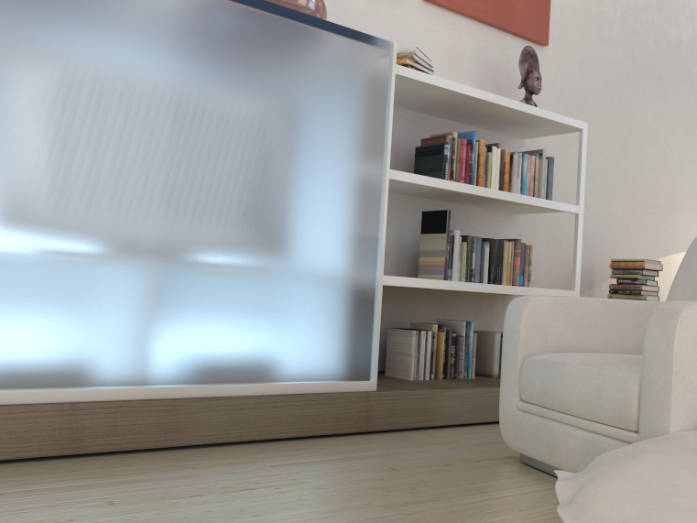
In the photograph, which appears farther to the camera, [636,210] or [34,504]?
[636,210]

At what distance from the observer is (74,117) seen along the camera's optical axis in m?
2.49

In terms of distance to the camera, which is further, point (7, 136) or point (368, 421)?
point (368, 421)

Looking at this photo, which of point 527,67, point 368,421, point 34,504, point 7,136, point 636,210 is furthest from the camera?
point 636,210

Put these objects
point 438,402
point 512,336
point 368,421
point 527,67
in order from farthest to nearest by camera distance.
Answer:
point 527,67 → point 438,402 → point 368,421 → point 512,336

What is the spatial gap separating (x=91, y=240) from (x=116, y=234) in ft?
0.27

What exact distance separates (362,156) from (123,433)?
1.35m

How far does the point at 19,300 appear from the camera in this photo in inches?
94.6

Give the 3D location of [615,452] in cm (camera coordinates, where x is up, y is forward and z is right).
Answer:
(-48, 200, 67)

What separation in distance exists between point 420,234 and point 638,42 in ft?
8.57

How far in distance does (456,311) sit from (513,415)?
66.8 inches

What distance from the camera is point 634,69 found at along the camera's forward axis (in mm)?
5452

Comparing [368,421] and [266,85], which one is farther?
[368,421]

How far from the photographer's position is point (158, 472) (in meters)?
2.34

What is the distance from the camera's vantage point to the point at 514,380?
109 inches

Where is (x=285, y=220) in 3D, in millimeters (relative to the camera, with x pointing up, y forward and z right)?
(149, 2949, -227)

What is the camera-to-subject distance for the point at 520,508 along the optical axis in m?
2.12

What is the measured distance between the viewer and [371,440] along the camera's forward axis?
9.95 ft

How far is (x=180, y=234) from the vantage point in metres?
2.70

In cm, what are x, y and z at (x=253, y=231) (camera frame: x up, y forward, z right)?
(11, 287, -33)

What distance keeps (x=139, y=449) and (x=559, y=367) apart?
1.34m

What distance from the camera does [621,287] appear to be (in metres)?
4.87

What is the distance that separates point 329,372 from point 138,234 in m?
0.90
